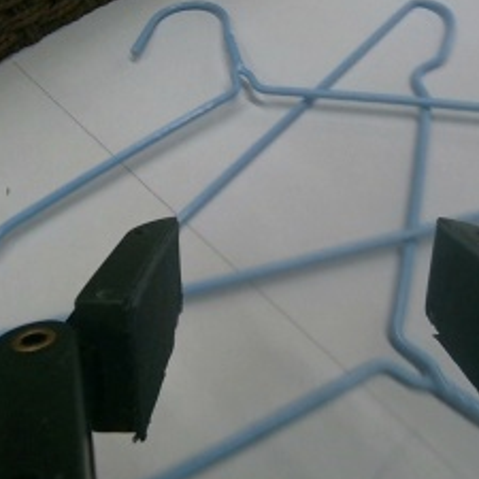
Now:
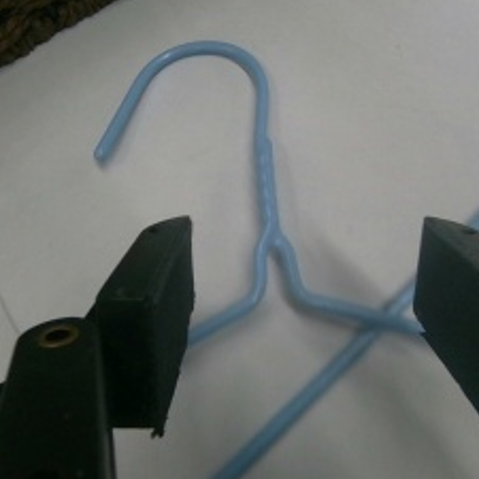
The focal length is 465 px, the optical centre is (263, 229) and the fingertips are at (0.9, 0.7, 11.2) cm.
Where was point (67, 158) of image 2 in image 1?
[112, 61]
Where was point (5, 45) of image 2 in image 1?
[69, 8]
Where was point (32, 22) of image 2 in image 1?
out of view
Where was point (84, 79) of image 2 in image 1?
[116, 26]
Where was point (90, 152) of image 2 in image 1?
[126, 57]
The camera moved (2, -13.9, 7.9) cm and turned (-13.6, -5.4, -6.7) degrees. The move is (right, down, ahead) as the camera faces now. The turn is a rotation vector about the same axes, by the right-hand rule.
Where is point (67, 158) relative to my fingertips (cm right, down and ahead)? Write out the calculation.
Match in image 1: (112, 61)
Lens distortion: small
Corrected for the turn = (112, 61) rotated by (13.6, 5.4, 6.7) degrees = (172, -88)
Shift in y = -88 - 158 = -246 px
Pixels from centre = -88 - 229 = -317 px
Depth = (focal length × move down - pixels from centre × move ahead) / shift = (465 × (-13.9) - (-317) × 7.9) / (-246) = (-6463.5 - (-2504.3)) / (-246) = -3959.2 / (-246) = 16.1 cm
Right of the camera = (x - centre x) × depth / focal length = (67 - 263) × 16.1 / 465 = -6.8 cm
Down from the camera = (y - centre y) × depth / focal length = (158 - 229) × 16.1 / 465 = -2.5 cm
Offset = (right, down, depth) - fingertips = (-6.8, -2.5, 16.1) - (0.9, 0.7, 11.2) = (-7.7, -3.2, 4.9) cm
Between the fingers? no
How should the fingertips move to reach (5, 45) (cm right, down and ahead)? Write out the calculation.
Match in image 1: (69, 8)
Lens distortion: small
Corrected for the turn = (69, 8) rotated by (13.6, 5.4, 6.7) degrees = (129, -159)
Shift in y = -159 - 45 = -204 px
Pixels from centre = -159 - 229 = -388 px
Depth = (focal length × move down - pixels from centre × move ahead) / shift = (465 × (-13.9) - (-388) × 7.9) / (-204) = (-6463.5 - (-3065.2)) / (-204) = -3398.3 / (-204) = 16.7 cm
Right of the camera = (x - centre x) × depth / focal length = (5 - 263) × 16.7 / 465 = -9.3 cm
Down from the camera = (y - centre y) × depth / focal length = (45 - 229) × 16.7 / 465 = -6.6 cm
Offset = (right, down, depth) - fingertips = (-9.3, -6.6, 16.7) - (0.9, 0.7, 11.2) = (-10.2, -7.3, 5.5) cm
Between the fingers? no
